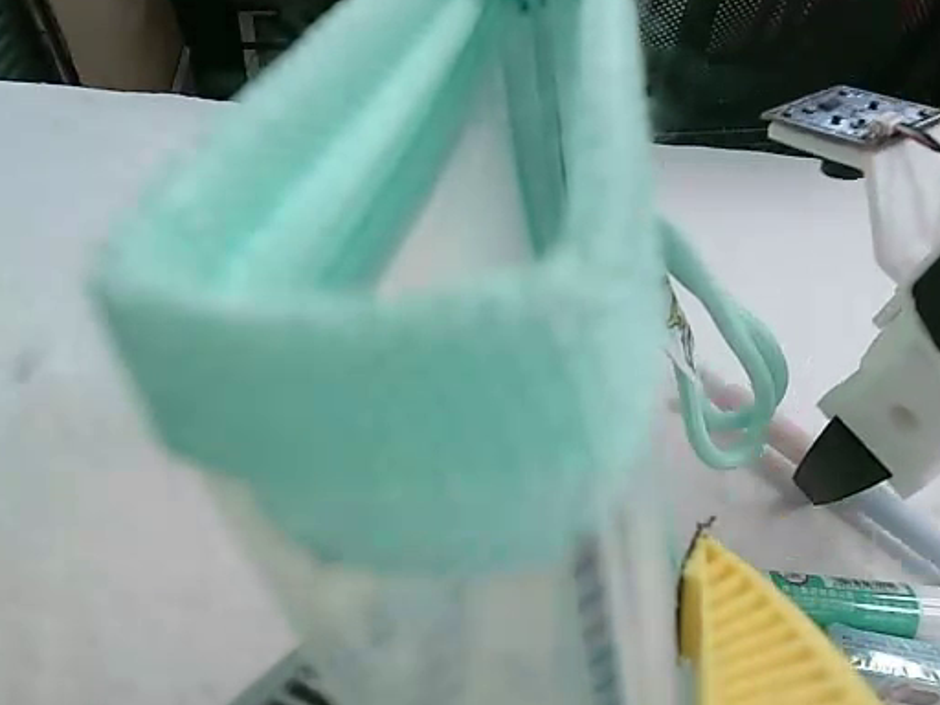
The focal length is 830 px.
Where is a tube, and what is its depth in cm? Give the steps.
Location: (860, 603)
Endpoints: (859, 629), (864, 580)
Apparent size = sqrt((864 - 859)^2 + (629 - 580)^2) = 49 px
Physical size: about 1.6 cm
Depth = focal length * physical size / apparent size = 830 * 1.6 / 49 = 27.1 cm
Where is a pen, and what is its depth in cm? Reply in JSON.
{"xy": [924, 533], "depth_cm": 30.2}
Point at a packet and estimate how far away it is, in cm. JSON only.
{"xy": [933, 672], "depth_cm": 26.2}
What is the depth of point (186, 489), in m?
0.285
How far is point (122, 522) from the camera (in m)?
0.273
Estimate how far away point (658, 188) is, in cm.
45.5
